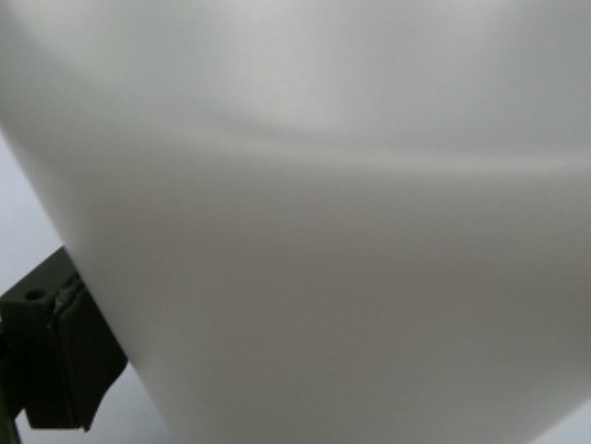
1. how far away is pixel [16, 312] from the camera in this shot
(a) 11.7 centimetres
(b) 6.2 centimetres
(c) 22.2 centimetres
b
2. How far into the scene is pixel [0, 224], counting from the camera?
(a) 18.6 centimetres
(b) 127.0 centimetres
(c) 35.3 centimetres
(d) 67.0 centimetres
a
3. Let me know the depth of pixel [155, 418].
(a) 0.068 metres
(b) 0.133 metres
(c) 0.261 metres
b
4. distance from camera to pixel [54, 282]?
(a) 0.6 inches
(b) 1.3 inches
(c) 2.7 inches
c
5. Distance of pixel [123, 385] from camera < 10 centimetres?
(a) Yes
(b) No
b
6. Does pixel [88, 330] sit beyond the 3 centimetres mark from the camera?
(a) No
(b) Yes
b
